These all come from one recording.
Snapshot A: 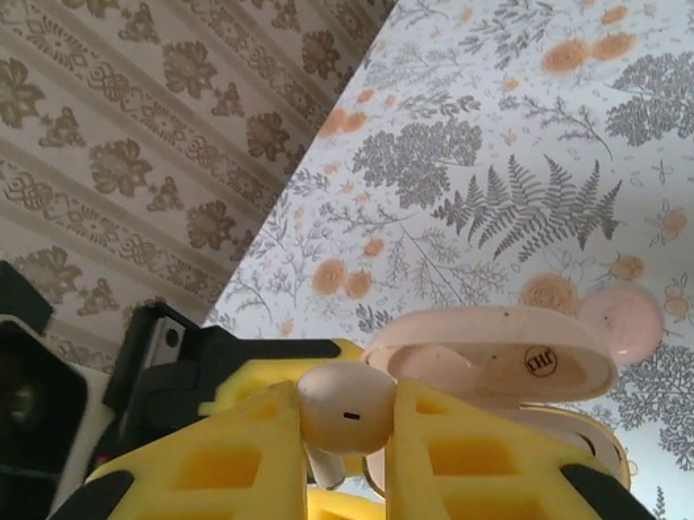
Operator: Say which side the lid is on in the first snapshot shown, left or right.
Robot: right
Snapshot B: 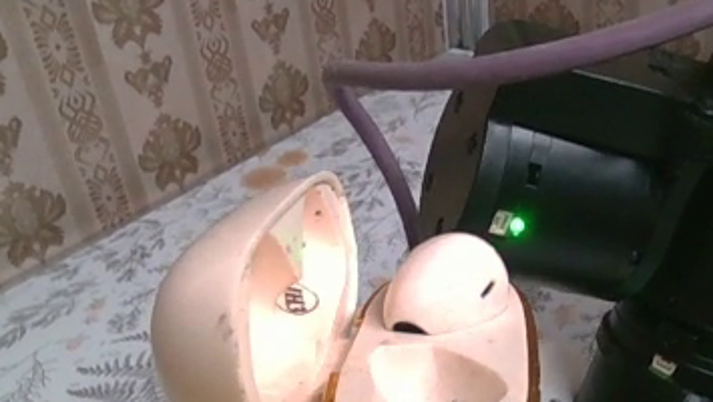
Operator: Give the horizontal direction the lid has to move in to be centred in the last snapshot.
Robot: right
